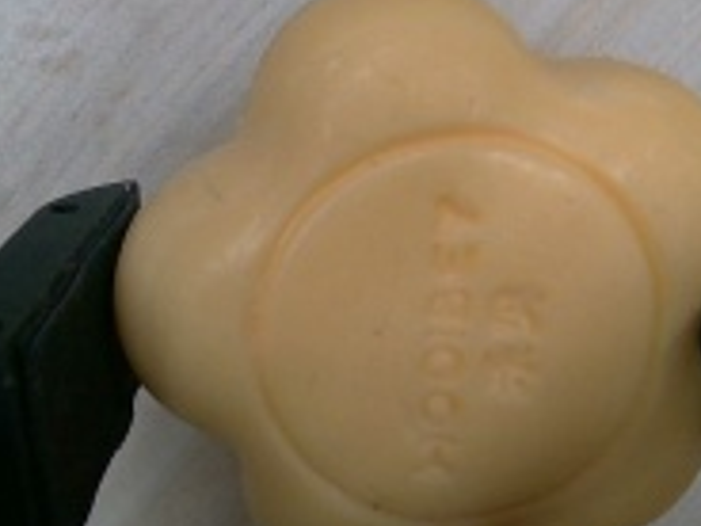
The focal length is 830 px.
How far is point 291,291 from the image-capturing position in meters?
0.076

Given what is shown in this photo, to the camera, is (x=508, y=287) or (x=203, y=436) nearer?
(x=508, y=287)

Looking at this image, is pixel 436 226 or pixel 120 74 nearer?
pixel 436 226

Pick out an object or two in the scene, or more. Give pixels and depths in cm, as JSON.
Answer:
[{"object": "soap", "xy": [424, 283], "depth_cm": 7.5}]

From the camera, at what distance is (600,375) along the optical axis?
3.06 inches

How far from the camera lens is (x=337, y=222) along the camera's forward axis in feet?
0.245

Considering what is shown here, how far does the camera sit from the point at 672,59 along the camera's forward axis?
122 millimetres

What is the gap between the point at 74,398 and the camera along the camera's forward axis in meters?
0.078

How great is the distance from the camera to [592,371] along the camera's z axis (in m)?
0.077

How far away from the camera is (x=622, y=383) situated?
79 millimetres

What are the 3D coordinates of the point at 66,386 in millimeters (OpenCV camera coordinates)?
(-26, 11, 77)

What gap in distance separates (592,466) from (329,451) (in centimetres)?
2.7

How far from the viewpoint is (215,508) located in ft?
0.394

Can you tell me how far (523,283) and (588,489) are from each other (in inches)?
0.96

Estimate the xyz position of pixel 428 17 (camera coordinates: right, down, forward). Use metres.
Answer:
(0.007, -0.023, 0.076)

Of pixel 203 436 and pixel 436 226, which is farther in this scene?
pixel 203 436

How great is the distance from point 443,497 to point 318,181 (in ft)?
0.104
